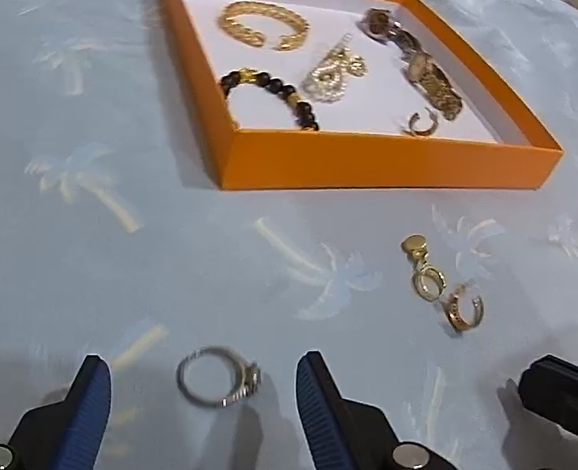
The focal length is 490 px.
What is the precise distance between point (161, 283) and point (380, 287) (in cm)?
8.3

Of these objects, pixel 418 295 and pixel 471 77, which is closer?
pixel 418 295

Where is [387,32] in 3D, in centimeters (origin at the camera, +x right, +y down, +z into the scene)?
(7.9, -15.1, 34.1)

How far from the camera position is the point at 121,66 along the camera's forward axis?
0.779 feet

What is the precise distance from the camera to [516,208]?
255 millimetres

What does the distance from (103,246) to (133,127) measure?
71 millimetres

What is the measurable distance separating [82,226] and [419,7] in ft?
1.065

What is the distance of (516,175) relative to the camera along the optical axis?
0.841ft

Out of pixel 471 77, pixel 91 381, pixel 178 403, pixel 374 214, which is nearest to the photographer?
pixel 91 381

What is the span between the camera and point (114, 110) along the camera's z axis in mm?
212

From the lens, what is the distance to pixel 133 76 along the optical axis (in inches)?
9.24

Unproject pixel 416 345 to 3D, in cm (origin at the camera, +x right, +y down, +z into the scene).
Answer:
(4.8, 4.0, 17.3)

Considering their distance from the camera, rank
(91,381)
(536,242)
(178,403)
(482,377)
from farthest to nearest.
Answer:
(536,242), (482,377), (178,403), (91,381)

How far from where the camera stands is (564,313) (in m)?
0.211

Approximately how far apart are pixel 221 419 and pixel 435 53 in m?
0.320

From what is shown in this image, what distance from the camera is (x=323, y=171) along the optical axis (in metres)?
0.206

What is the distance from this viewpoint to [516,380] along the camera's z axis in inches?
6.93

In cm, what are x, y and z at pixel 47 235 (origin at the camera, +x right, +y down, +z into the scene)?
(-8.5, 0.0, 15.7)

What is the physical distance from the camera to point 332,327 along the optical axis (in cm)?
16.8

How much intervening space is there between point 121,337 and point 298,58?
21.5 centimetres

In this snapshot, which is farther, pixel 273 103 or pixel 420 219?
pixel 273 103

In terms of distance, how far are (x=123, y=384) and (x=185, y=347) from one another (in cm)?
2.3

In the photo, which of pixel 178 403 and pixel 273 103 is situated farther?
pixel 273 103
